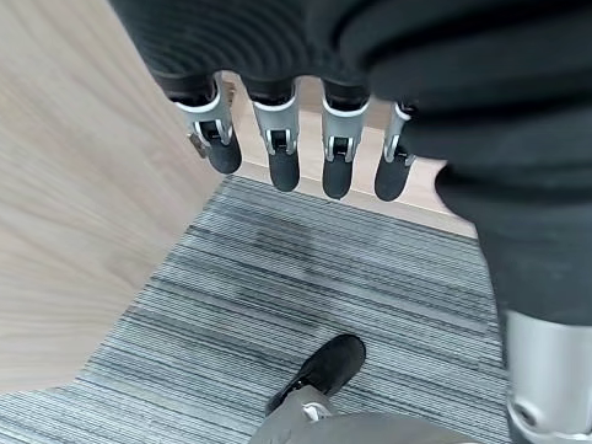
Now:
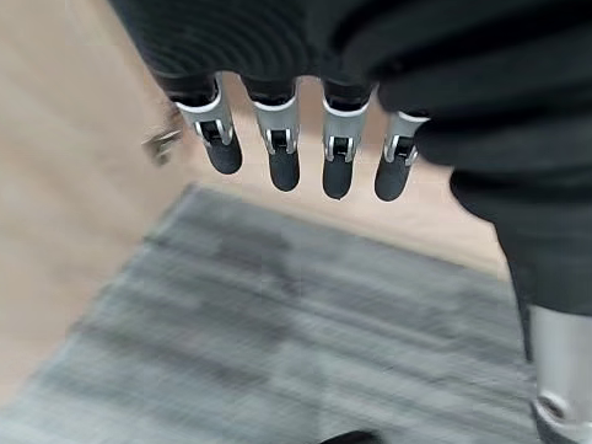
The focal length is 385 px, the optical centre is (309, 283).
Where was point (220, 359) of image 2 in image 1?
[259, 345]
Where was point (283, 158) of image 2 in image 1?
on the gripper
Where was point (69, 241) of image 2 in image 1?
[121, 231]
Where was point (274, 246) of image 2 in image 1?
[309, 234]
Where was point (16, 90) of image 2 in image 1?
[79, 87]
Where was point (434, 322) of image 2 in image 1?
[470, 307]
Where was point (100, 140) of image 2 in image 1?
[149, 134]
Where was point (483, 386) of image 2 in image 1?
hidden
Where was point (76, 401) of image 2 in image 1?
[126, 385]
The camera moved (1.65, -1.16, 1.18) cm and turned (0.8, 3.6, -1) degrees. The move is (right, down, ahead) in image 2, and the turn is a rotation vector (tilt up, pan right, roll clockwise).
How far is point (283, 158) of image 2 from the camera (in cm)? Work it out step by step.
Match in image 1: it moves with the camera, so can't triangulate
Depth ≈ 17.2 cm
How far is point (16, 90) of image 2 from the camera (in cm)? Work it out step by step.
Match in image 1: (79, 87)
Lens distortion: small
With the camera's turn undone = (79, 87) rotated by (-0.8, -3.6, 1) degrees = (50, 82)
Parallax in x = 50 − 16 = 34 px
Pixels from centre = 50 − 309 = -259 px
Depth = (focal length × move right − pixels from centre × move ahead) ÷ parallax = (385 × 1.65 − (-259) × 1.18) ÷ 34 = (635.25 − (-305.62)) ÷ 34 = 940.87 ÷ 34 = 27.7 cm
